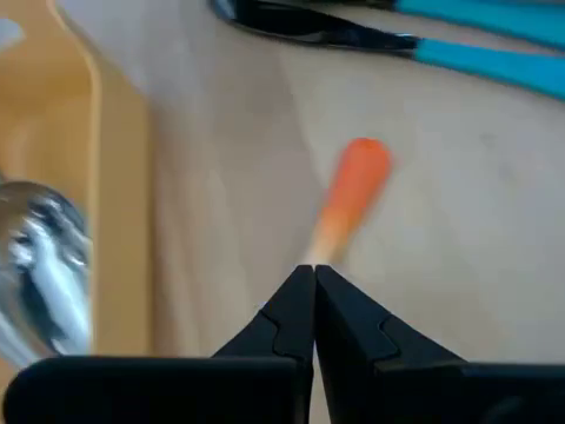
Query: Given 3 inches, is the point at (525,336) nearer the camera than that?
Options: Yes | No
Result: No
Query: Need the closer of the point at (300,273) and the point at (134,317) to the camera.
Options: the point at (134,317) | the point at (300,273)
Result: the point at (300,273)
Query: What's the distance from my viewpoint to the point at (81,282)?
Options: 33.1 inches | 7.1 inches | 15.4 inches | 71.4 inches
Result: 7.1 inches
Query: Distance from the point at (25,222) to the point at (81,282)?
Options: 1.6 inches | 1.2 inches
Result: 1.6 inches
